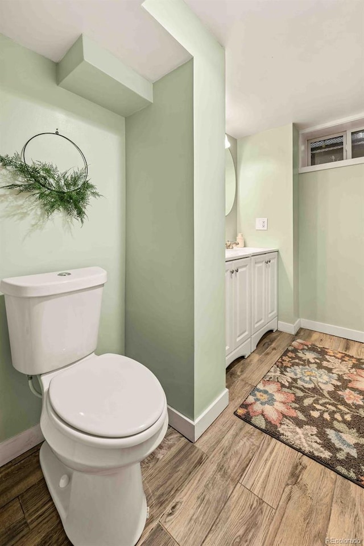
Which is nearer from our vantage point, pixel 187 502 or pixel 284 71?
pixel 187 502

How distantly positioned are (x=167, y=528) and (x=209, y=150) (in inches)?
64.9

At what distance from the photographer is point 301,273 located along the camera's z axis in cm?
271

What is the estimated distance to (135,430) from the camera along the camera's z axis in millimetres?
763

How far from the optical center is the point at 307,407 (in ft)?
5.00

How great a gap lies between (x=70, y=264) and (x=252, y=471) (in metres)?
1.36

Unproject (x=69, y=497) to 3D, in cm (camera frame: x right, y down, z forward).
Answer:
(-44, 88, 97)

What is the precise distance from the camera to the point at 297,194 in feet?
8.53

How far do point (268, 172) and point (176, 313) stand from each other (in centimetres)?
199

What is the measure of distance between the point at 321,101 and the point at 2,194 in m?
2.41

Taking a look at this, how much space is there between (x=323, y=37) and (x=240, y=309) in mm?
1731

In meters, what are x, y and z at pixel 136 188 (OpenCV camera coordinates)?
(-0.28, -0.52, 1.51)

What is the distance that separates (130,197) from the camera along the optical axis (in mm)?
1562

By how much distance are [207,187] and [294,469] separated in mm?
1421

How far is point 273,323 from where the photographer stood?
2.57 m

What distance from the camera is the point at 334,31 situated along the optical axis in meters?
1.34

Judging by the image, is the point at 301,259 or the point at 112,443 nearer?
the point at 112,443

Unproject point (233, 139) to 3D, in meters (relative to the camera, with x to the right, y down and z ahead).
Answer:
(0.56, -1.47, 2.69)

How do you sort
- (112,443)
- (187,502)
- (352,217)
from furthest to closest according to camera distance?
(352,217) > (187,502) > (112,443)

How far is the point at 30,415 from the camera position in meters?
1.26

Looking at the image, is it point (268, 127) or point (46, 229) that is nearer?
point (46, 229)

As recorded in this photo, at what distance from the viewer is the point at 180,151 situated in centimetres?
125

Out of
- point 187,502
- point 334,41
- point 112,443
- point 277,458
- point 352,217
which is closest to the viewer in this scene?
point 112,443
